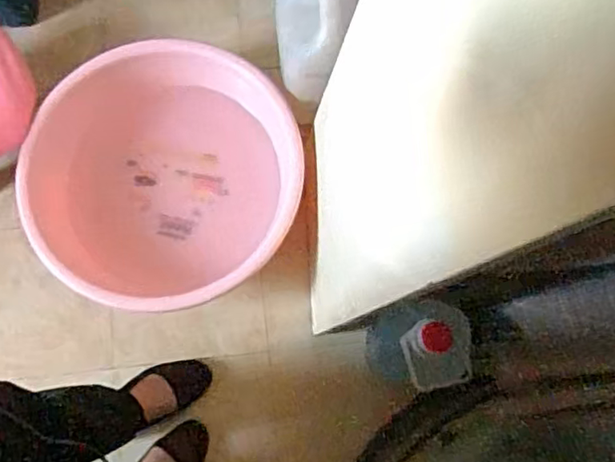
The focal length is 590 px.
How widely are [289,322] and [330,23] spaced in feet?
1.780

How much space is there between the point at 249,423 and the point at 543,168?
0.688 meters

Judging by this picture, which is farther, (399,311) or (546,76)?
(399,311)

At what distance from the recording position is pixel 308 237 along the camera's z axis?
1166 millimetres

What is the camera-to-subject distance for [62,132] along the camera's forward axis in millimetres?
1164

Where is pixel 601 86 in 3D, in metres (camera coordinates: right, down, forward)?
(0.359, -0.176, 0.721)

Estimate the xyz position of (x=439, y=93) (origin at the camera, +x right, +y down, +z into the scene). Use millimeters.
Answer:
(181, -189, 815)

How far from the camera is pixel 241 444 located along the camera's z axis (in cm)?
109.8

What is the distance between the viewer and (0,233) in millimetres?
1186

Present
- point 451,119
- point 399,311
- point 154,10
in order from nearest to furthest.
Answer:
point 451,119 → point 399,311 → point 154,10

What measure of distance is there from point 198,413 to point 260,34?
0.795 m

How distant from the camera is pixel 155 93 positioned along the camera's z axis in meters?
1.162

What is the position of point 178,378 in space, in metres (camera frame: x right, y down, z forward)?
(-0.235, 0.268, 1.077)

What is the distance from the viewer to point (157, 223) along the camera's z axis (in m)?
1.173

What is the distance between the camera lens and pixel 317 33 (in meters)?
0.965

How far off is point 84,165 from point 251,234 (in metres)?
0.360

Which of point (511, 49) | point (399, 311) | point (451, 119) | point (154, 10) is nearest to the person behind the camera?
point (511, 49)

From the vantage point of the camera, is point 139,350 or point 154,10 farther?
point 154,10

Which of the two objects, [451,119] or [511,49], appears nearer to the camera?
[511,49]

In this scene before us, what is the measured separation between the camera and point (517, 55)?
74.8 cm

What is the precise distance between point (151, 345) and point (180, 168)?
352 millimetres

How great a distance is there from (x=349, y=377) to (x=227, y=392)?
0.233 m

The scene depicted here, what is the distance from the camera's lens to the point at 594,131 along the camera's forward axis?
30.39 inches
